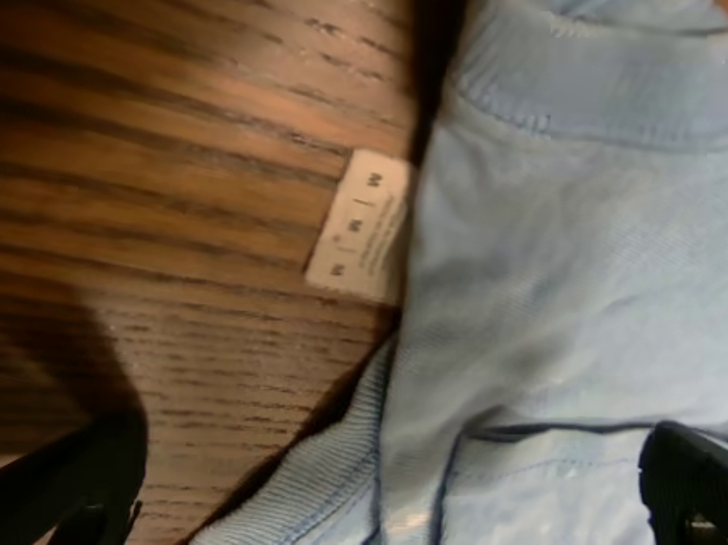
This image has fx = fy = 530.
Q: The blue cloth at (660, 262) — how far ahead of the fingertips along the approach axis, in centimeters? Answer in a sentence.
A: Projected onto the approach axis, the distance from the fingertips to the blue cloth comes to 2.6 centimeters.
Q: left/right distance from the fingertips to the blue cloth
In centimeters, please. Answer in a sentence.
A: Relative to the jaws, the side-to-side position of the blue cloth is 5.5 centimeters right.
Q: I want to point straight at the blue cloth. In my camera view, up or down? Answer in a sentence.
A: To point right at the blue cloth, the image-frame shift for the gripper is up.
